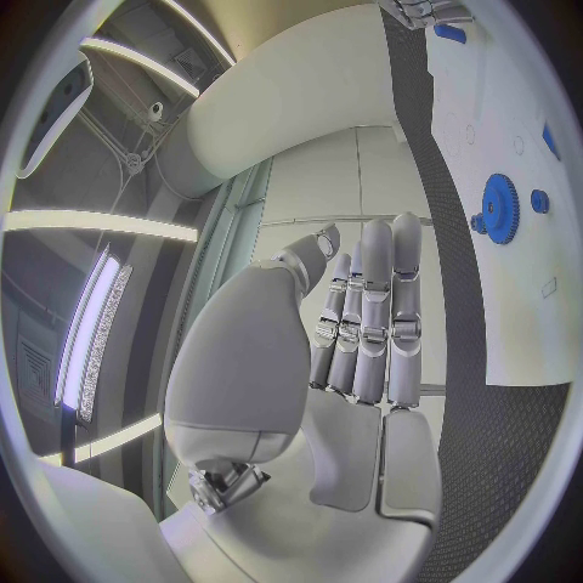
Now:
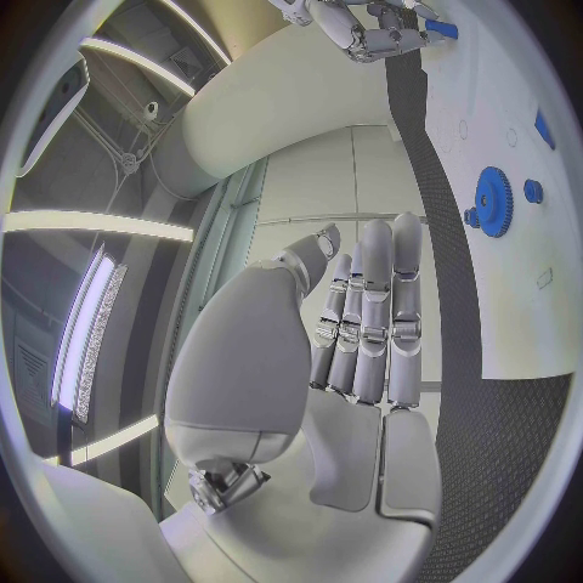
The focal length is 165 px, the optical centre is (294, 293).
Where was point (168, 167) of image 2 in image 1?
[173, 167]
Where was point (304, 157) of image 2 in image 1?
[309, 158]
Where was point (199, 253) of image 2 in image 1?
[204, 252]
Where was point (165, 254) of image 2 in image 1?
[170, 254]
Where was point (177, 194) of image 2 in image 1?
[182, 195]
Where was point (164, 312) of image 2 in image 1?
[168, 312]
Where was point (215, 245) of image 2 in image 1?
[220, 246]
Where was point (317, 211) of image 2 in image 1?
[322, 213]
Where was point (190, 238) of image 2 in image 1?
[194, 238]
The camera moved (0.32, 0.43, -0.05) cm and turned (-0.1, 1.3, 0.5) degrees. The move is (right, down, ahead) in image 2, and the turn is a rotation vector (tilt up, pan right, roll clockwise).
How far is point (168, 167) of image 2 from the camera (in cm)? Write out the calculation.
Same point in image 1: (173, 167)
Lens distortion: too large to triangulate
Depth by eye ≈ 120.2 cm
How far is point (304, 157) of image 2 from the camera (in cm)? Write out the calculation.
Same point in image 1: (309, 158)
Lens distortion: too large to triangulate
Depth by eye ≈ 133.9 cm
